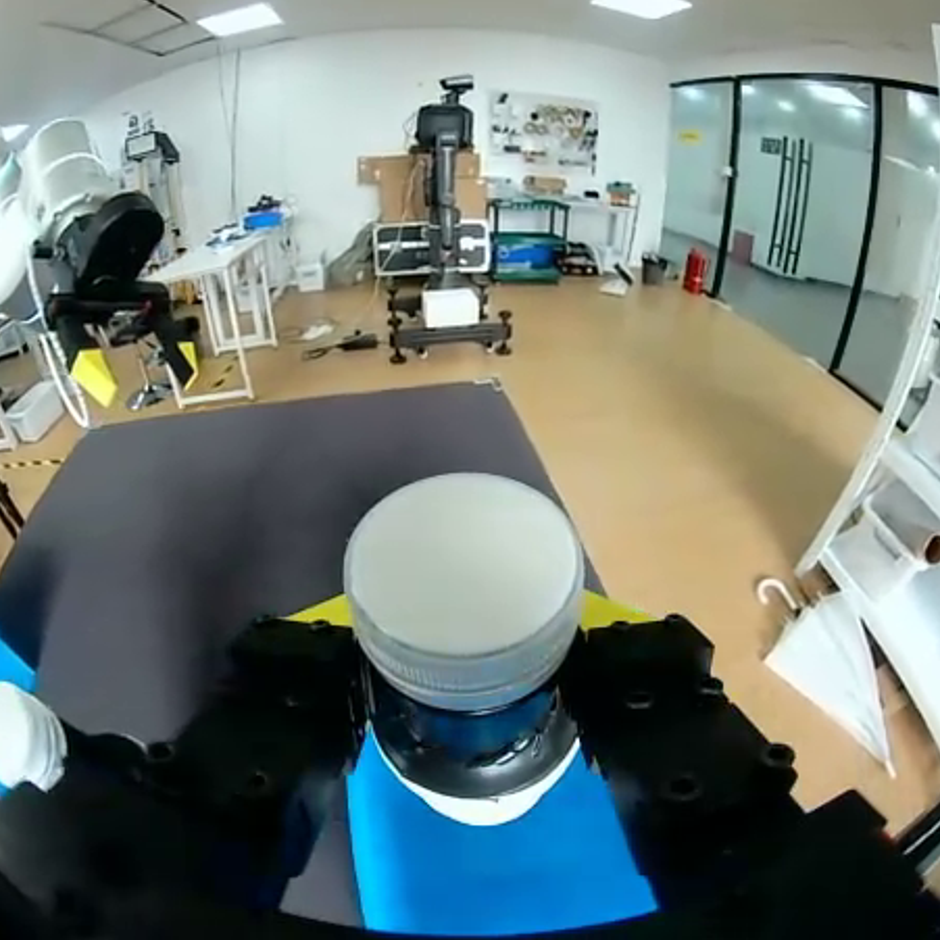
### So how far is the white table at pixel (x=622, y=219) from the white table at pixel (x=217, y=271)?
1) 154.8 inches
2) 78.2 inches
1) 154.8 inches

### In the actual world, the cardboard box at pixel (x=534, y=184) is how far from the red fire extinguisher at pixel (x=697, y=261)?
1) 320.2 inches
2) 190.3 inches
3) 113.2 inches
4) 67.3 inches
4) 67.3 inches

